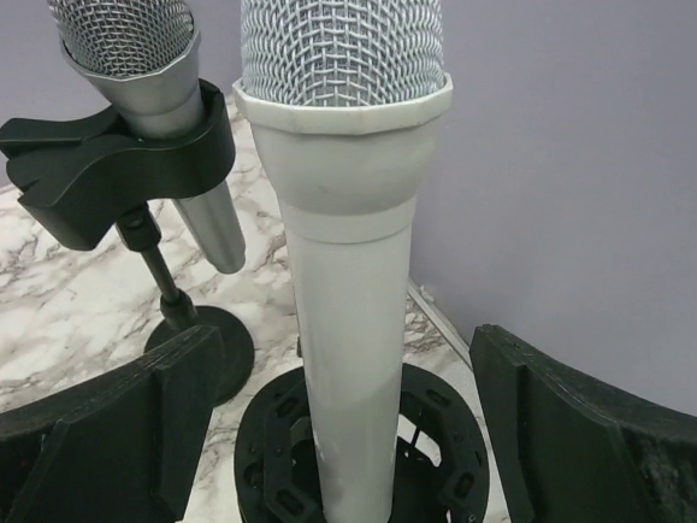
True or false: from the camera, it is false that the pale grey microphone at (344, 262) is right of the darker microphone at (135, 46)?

False

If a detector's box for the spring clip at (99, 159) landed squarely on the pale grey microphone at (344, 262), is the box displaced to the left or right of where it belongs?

Right

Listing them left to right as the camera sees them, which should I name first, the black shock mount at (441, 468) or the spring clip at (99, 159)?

The spring clip

